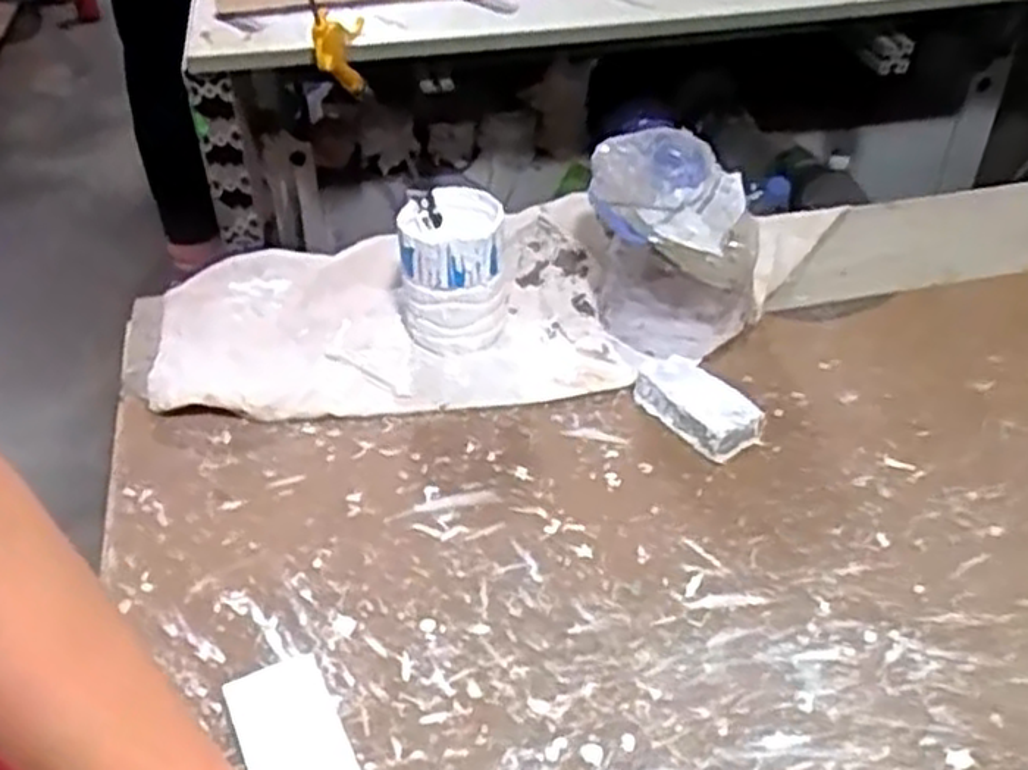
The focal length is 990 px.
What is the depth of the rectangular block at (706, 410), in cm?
57.8
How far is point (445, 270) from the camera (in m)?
0.602
